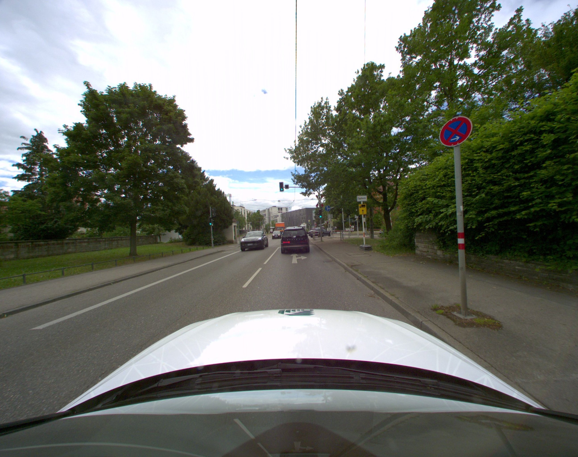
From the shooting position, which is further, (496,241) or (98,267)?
(98,267)

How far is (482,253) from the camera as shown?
6.01 meters

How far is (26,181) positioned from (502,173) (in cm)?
2873

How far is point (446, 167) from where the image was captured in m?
6.15

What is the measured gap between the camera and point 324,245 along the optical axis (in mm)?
16748

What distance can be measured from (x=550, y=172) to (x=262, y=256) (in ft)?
37.4

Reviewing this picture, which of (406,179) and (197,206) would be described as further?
(197,206)

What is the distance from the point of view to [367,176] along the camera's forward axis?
627 inches

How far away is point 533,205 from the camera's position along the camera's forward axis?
4.14m

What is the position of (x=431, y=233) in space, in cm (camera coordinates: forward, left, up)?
(819, -524, -25)

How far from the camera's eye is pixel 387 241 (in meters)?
10.9

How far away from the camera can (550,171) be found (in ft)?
12.0

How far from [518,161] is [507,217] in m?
1.14

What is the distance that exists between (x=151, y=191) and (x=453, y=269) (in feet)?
59.1

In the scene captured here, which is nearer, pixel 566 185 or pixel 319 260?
pixel 566 185

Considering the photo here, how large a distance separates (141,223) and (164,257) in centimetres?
306

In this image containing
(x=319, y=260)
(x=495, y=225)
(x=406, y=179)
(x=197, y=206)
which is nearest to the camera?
(x=495, y=225)

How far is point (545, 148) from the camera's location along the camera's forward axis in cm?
373

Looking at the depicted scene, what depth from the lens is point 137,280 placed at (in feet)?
26.9

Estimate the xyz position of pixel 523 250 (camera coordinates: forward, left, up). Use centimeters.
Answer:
(504, -538, -53)

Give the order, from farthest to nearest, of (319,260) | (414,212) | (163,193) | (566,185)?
(163,193) > (319,260) > (414,212) > (566,185)

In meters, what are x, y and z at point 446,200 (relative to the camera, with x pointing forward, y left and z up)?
(6.01, -4.26, 0.73)

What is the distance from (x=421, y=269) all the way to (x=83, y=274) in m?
13.1
